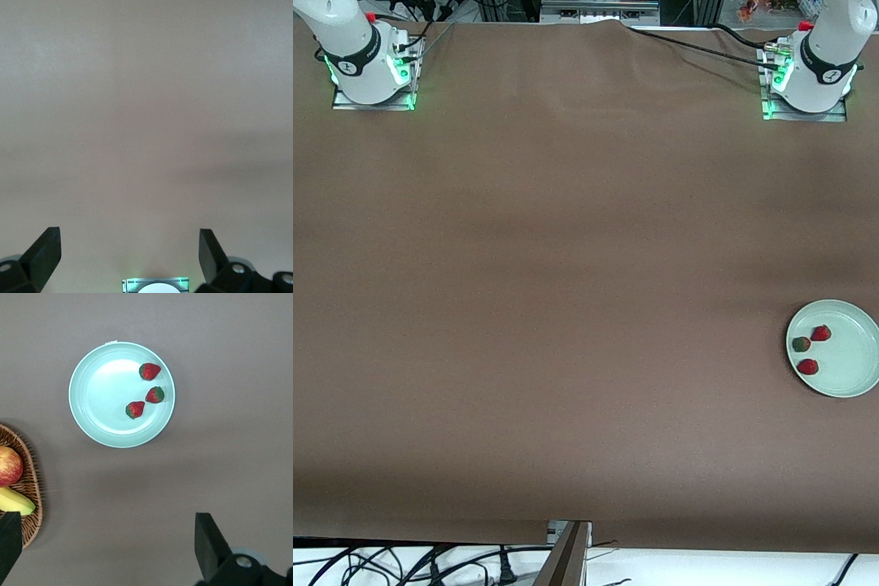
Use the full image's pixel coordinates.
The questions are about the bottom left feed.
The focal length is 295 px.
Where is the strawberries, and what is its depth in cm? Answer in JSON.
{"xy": [135, 410], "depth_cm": 54.5}
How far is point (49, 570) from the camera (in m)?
0.611
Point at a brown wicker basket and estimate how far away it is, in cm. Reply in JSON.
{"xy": [29, 481], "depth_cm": 57.4}
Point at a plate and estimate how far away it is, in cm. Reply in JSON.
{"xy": [104, 384], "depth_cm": 56.4}
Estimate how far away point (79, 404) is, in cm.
55.8
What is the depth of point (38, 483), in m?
0.565
